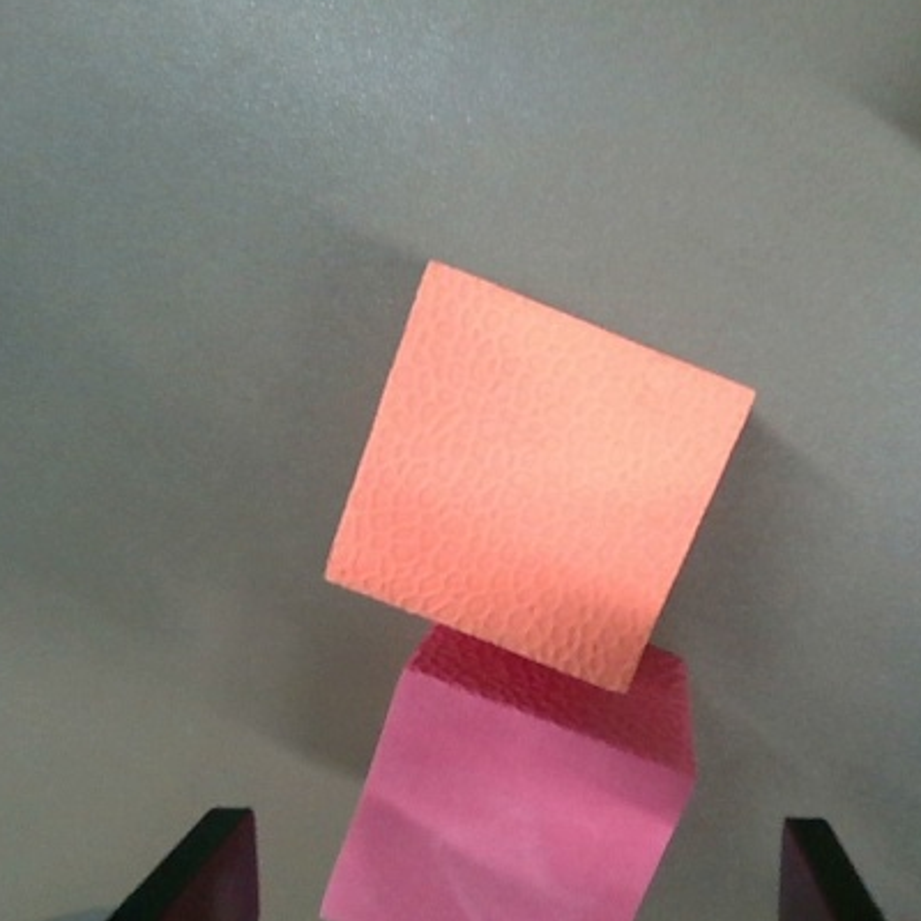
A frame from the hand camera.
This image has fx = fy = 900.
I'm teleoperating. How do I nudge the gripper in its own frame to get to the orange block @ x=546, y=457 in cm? right 0.5 centimetres; up 7.5 centimetres; back 0.3 centimetres
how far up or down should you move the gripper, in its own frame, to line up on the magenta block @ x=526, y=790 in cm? up 1.1 centimetres
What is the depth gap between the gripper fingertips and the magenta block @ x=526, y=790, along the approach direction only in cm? ~0.8 centimetres
